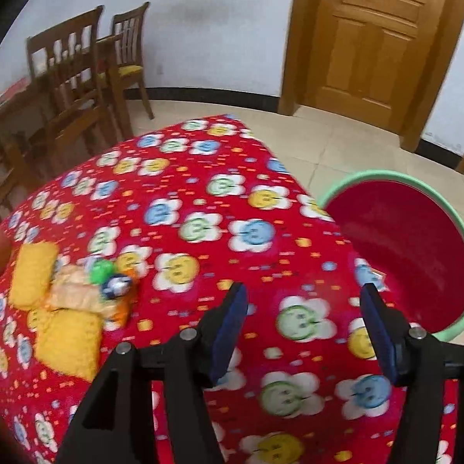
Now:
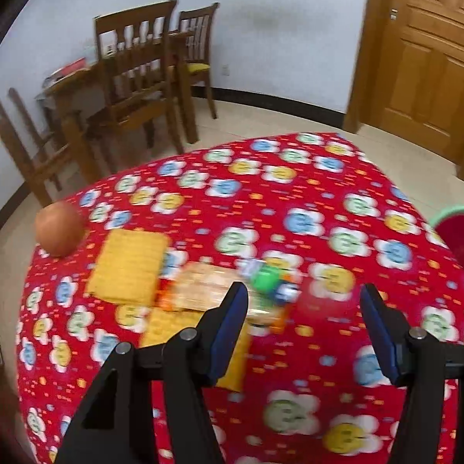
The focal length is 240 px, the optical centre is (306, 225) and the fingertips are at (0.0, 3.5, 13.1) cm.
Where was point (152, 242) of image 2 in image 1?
[46, 251]
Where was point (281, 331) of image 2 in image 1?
[124, 325]
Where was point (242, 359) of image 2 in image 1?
[96, 352]
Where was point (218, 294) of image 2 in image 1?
[73, 292]
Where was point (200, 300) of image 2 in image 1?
[63, 299]
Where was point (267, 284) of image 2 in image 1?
[97, 278]
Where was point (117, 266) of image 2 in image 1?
[22, 277]
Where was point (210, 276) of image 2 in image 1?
[72, 276]
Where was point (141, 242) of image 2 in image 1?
[38, 252]
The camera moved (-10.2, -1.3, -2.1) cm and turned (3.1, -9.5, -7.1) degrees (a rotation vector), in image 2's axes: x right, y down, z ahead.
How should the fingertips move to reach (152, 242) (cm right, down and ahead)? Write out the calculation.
Match in image 1: (46, 251)
Lens distortion: too large to triangulate
Depth by eye: about 19.2 cm
Right of the camera: about -14.6 cm
Down from the camera: about 1.6 cm
From the fingertips = (right, down, depth) - fingertips = (-14.6, 1.6, 19.2) - (0.0, 3.5, 13.1) = (-14.6, -1.9, 6.1) cm
Between the fingers? no
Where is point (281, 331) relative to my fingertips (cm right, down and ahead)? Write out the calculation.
Match in image 1: (124, 325)
Lens distortion: too large to triangulate
Depth by eye: about 17.0 cm
Right of the camera: about -1.9 cm
Down from the camera: about 8.1 cm
From the fingertips = (right, down, depth) - fingertips = (-1.9, 8.1, 17.0) - (0.0, 3.5, 13.1) = (-1.9, 4.6, 3.9) cm
Between the fingers? no
